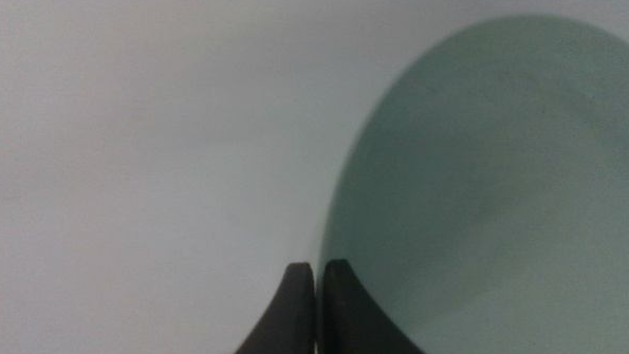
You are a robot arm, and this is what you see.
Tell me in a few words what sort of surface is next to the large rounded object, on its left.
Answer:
A plain, pale grey surface
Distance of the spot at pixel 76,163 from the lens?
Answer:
9.5 inches
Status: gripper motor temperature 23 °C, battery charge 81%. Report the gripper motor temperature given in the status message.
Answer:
The gripper motor temperature is 23 °C.
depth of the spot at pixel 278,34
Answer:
11.2 inches
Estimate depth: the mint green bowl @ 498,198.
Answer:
6.9 inches
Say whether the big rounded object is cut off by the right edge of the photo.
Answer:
Yes, it runs past the right edge of the photo.
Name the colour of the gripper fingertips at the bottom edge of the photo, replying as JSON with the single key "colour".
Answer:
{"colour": "black"}
